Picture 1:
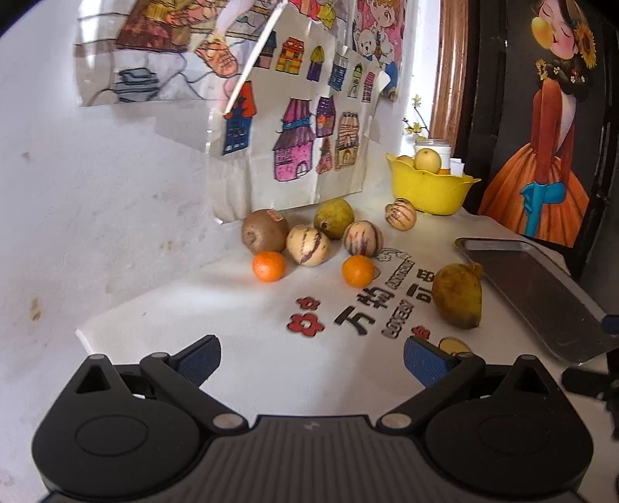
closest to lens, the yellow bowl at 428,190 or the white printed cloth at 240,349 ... The white printed cloth
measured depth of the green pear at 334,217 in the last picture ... 14.8 in
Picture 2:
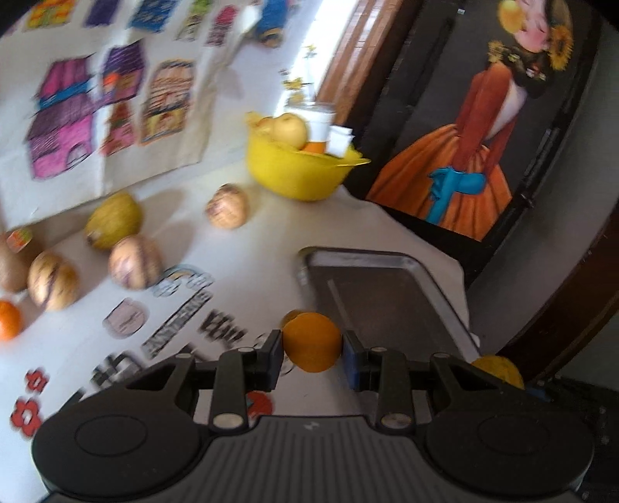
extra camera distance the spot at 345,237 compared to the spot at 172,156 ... 4.1 in
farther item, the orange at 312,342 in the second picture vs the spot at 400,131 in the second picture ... The spot at 400,131 in the second picture
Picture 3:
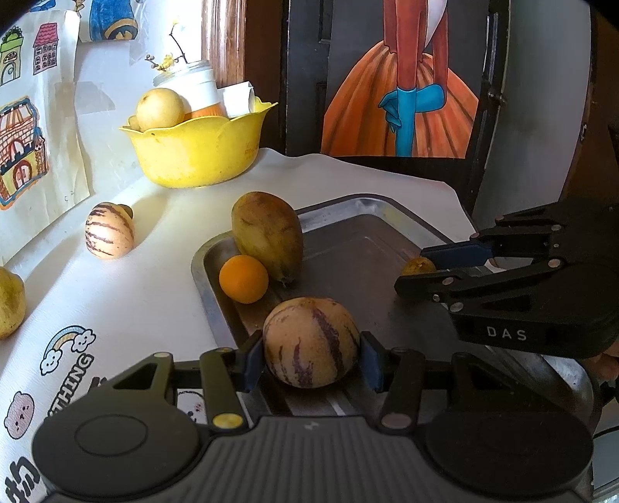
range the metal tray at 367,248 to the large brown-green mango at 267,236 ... 3.7 in
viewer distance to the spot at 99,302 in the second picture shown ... 7.7 in
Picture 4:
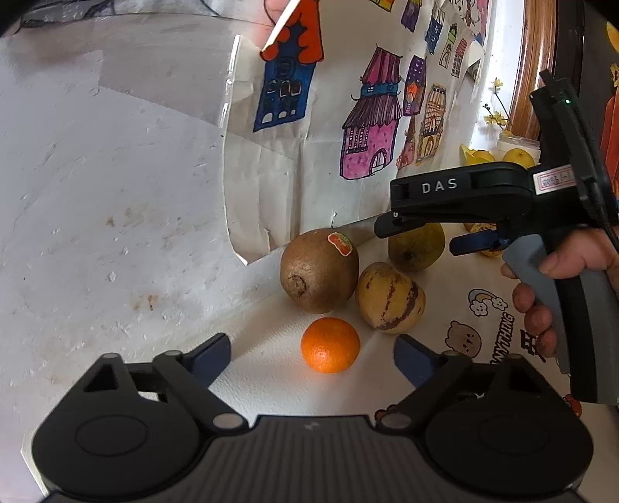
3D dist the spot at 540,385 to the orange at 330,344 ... 4.3 in
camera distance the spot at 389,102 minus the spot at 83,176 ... 4.8 in
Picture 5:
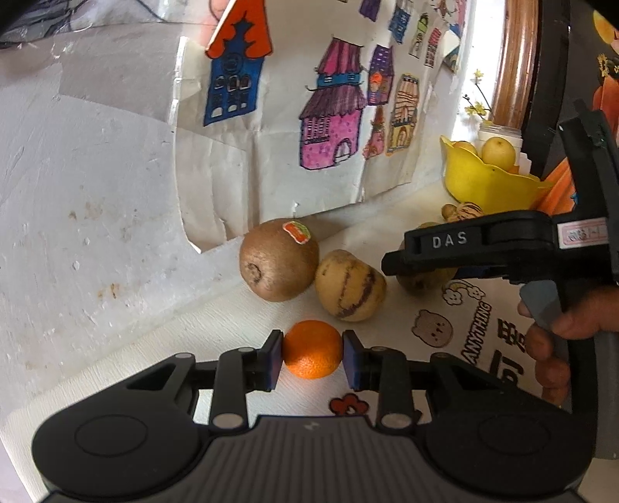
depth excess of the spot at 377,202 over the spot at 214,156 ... 7.7 in
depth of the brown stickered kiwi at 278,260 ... 7.0 in
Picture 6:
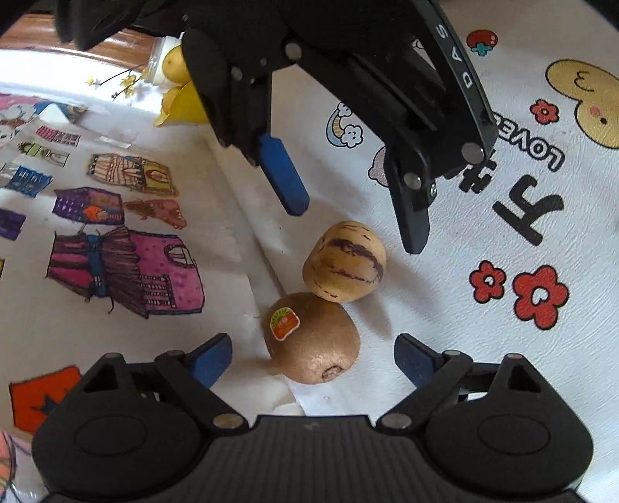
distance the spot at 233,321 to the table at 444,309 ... 5.2 in
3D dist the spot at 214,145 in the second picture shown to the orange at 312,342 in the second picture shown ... 15.6 in
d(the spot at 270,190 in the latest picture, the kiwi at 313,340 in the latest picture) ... 7.0 in
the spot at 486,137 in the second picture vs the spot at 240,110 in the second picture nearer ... The spot at 240,110 in the second picture
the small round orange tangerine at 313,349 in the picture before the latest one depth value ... 5.2 in
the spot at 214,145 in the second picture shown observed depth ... 16.4 in
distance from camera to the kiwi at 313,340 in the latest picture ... 6.1 in
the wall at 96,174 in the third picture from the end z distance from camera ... 3.4 in
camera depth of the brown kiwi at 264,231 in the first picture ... 12.1 in
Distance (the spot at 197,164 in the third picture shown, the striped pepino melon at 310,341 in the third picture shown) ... 10.7 in
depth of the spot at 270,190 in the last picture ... 11.0 in
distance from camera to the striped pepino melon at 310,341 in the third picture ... 4.8 in
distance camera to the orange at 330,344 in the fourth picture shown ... 6.0 in
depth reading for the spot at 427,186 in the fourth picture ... 5.9 in
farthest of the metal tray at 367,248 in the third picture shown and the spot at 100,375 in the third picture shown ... The metal tray at 367,248 in the third picture shown
